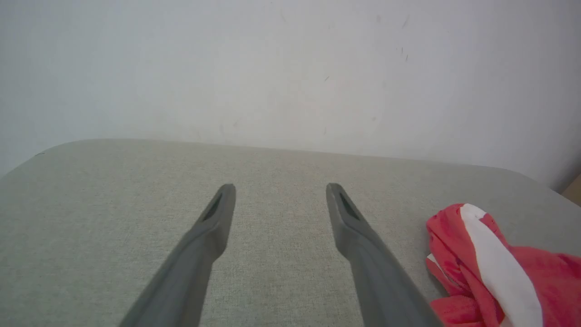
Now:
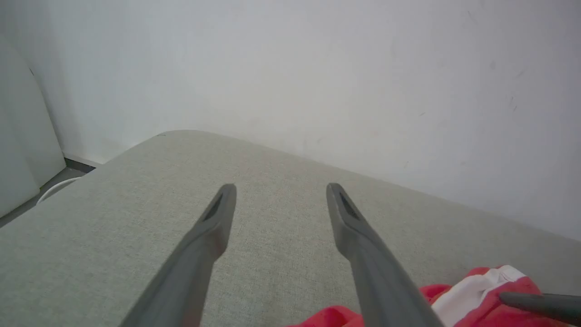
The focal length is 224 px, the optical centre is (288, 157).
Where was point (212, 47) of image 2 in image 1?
[86, 41]
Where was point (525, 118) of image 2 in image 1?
[418, 68]
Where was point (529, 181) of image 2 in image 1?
[433, 124]
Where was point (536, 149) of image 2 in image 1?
[433, 94]
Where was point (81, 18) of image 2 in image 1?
out of view
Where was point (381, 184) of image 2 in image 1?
[297, 154]
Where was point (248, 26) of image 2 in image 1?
[123, 10]
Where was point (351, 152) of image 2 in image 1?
[272, 130]
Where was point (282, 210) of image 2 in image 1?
[181, 204]
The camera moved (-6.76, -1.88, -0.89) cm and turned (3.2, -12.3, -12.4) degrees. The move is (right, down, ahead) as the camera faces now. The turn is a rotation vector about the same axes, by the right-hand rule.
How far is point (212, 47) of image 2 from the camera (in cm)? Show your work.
Match in image 1: (86, 41)
Lens distortion: too large to triangulate
Estimated depth ≈ 51.5 cm
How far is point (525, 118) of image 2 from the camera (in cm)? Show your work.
Match in image 1: (418, 68)
Lens distortion: too large to triangulate
Estimated depth ≈ 46.3 cm
